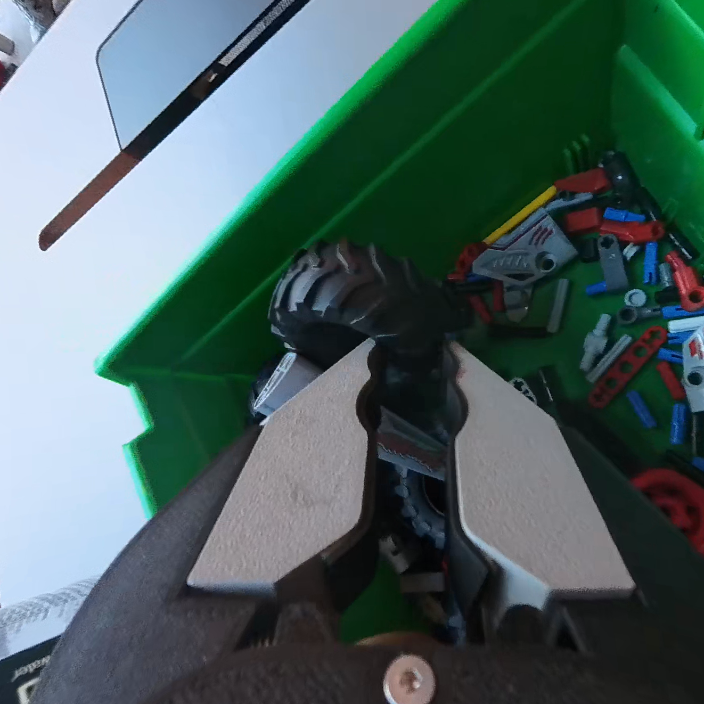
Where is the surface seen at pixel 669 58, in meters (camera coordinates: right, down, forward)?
(0.085, -0.077, 0.108)

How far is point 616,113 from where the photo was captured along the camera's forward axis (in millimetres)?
146

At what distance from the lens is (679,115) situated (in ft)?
0.378

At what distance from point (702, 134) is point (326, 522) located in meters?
0.138

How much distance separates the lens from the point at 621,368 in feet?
0.507

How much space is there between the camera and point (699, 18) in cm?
9.3

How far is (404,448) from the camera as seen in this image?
0.142 m

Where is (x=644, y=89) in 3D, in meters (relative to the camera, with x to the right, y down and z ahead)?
(0.089, -0.078, 0.123)

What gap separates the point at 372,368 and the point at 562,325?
102 millimetres

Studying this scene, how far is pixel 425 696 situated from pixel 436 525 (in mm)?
124

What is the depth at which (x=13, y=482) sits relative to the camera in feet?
1.321

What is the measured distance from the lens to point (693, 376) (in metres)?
0.139

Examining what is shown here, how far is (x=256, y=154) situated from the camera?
28.7 centimetres

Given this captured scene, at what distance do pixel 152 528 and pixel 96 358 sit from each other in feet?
1.052

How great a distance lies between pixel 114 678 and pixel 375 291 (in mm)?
93

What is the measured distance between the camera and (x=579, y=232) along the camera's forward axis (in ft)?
0.555

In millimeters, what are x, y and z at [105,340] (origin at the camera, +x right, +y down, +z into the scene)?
(-177, -5, 352)
